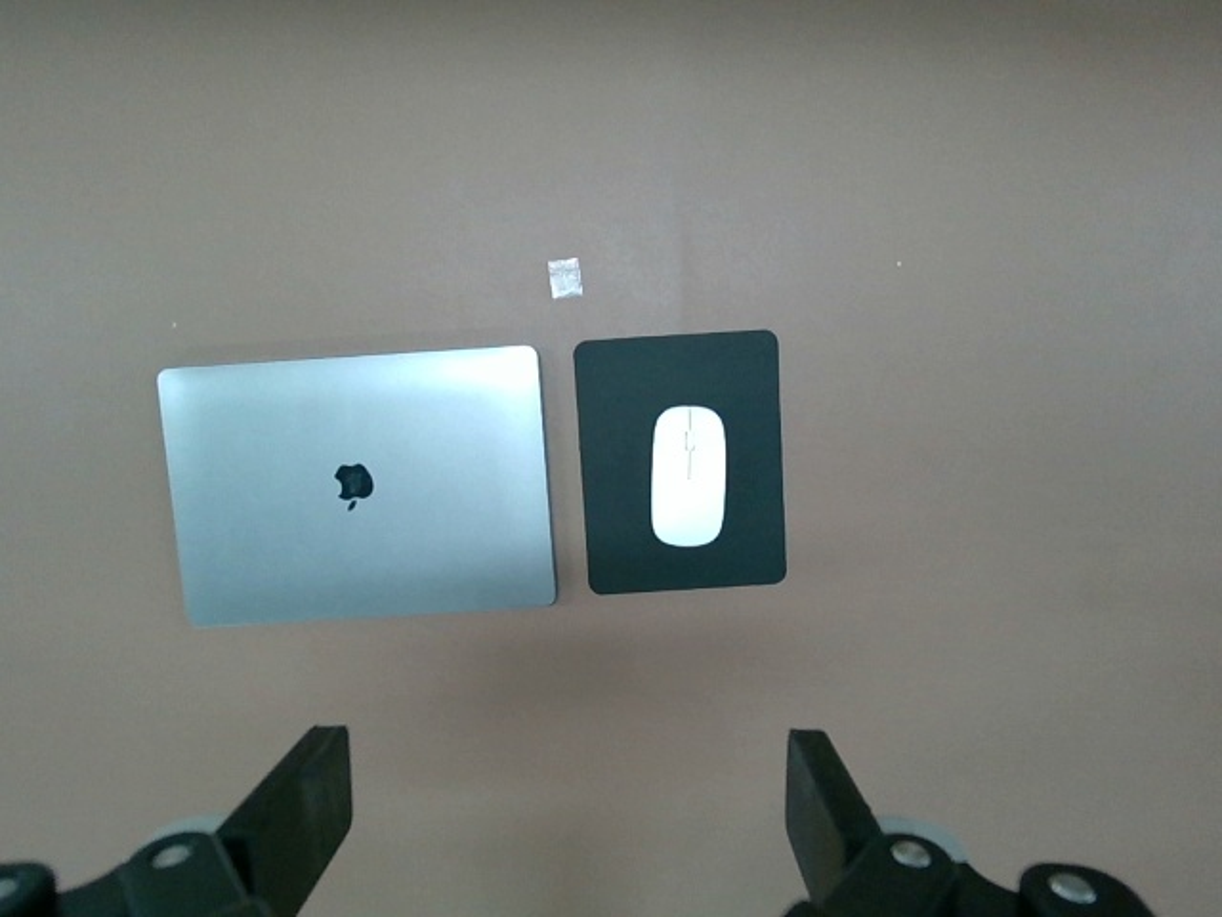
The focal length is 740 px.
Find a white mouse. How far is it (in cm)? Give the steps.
Pixel: (690, 434)
Edge pixels: (688, 405), (688, 545)
Apparent size = 545 - 405 = 140 px
True size: about 11.4 cm
Depth = focal length * true size / apparent size = 740 * 11.4 / 140 = 60.3 cm
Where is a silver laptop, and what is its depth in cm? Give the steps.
Pixel: (346, 486)
Edge pixels: (171, 499), (545, 475)
Apparent size = sqrt((545 - 171)^2 + (499 - 475)^2) = 375 px
True size: about 30.5 cm
Depth = focal length * true size / apparent size = 740 * 30.5 / 375 = 60.2 cm
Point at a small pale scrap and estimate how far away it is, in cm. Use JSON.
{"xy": [566, 272], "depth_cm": 58.5}
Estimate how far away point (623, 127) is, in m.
0.573
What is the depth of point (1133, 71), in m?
0.570
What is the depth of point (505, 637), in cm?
61.6
